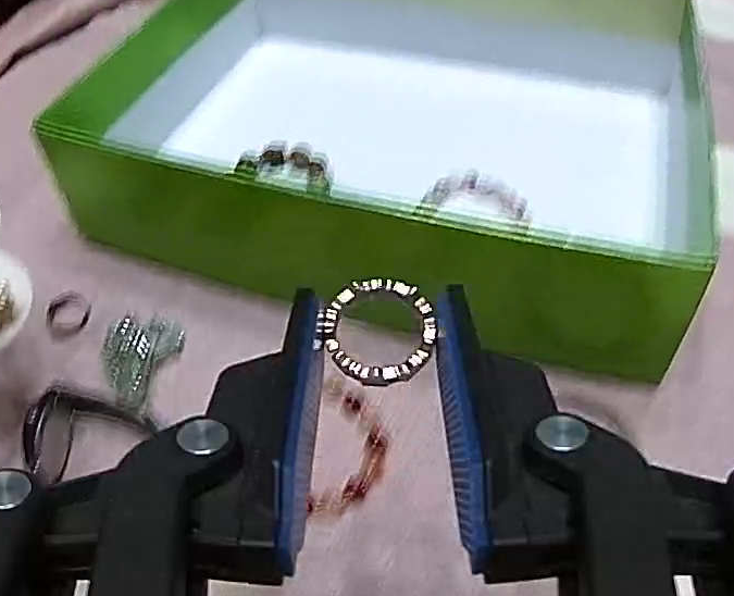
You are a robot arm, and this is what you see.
> What's the z-distance of pixel (488, 107) from the camera?
roughly 36.2 centimetres
> What's the z-distance of pixel (599, 317) from the camera?
roughly 22.2 centimetres
> What's the z-distance of pixel (397, 339) from the camera?
roughly 27.2 centimetres
> What's the z-distance of pixel (59, 119) from the camera?
roughly 27.3 centimetres
> What's the z-distance of pixel (414, 416) from the camera?
roughly 25.1 centimetres
